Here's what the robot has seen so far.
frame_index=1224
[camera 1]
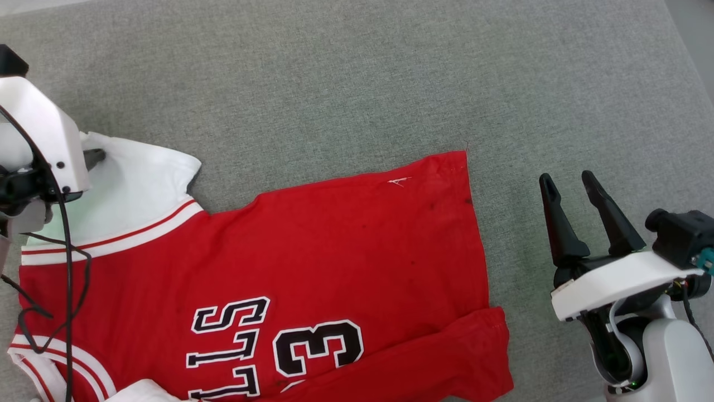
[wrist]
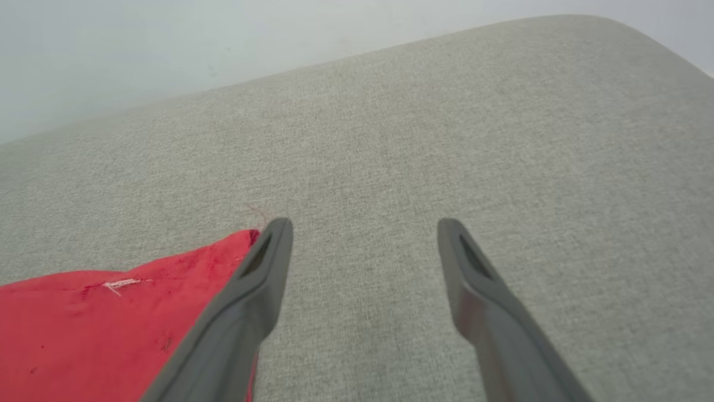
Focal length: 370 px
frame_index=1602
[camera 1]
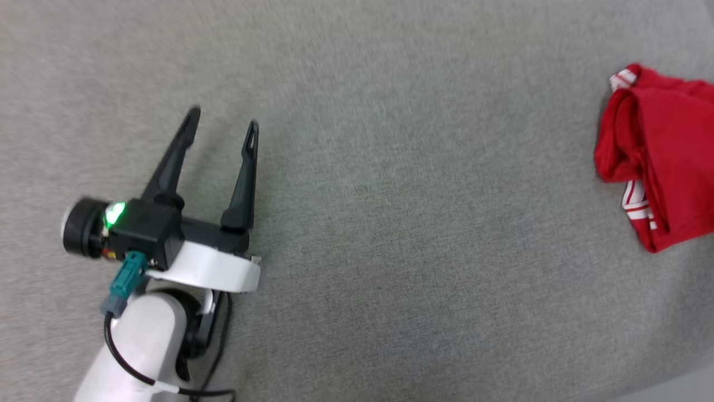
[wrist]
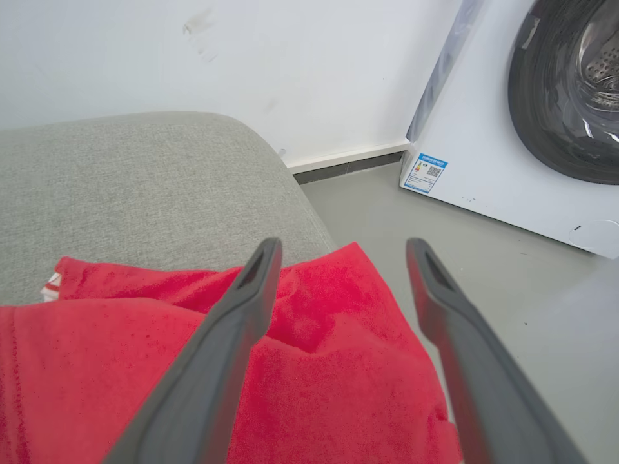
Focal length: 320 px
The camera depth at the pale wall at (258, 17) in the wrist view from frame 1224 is 50.5 cm.
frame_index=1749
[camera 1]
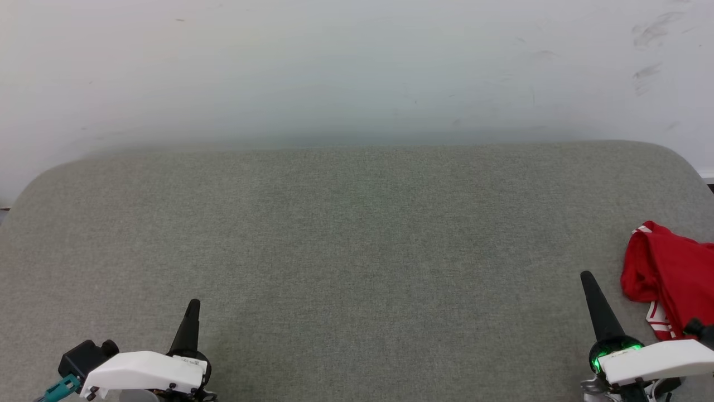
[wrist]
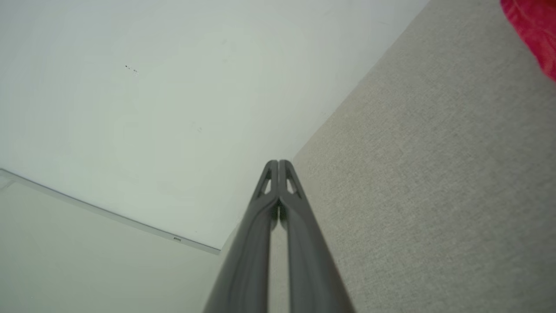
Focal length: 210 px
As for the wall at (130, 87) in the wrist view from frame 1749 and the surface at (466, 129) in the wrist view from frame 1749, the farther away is the wall at (130, 87) in the wrist view from frame 1749.
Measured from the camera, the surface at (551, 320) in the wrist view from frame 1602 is 61.6 cm away.
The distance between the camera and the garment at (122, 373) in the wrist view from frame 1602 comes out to 14.1 cm.
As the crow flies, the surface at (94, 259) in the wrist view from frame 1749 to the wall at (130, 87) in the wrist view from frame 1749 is 69.5 cm.
